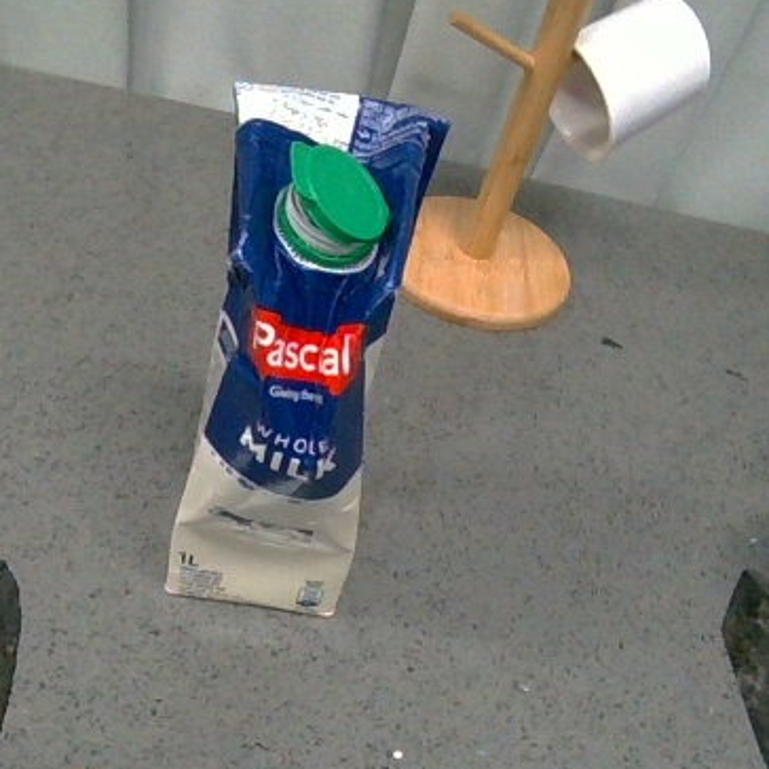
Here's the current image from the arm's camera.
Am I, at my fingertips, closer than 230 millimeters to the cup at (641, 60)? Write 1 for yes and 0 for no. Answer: 0
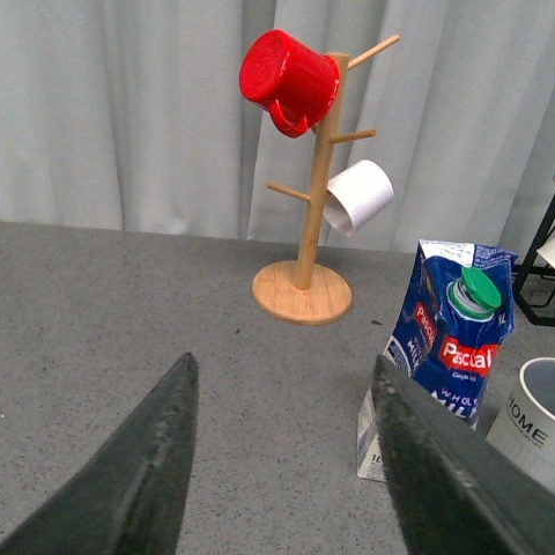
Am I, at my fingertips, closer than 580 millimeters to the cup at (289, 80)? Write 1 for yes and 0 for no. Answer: 1
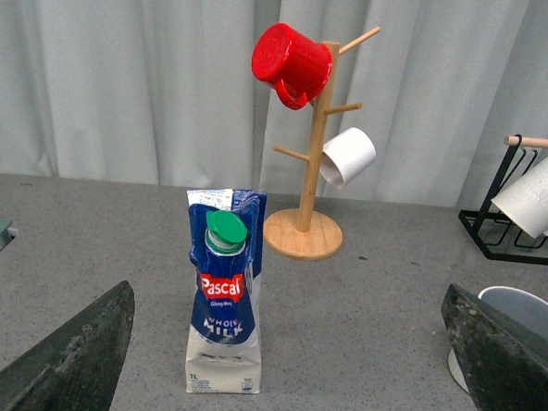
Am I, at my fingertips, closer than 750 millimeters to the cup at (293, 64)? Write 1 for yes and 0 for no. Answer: 1
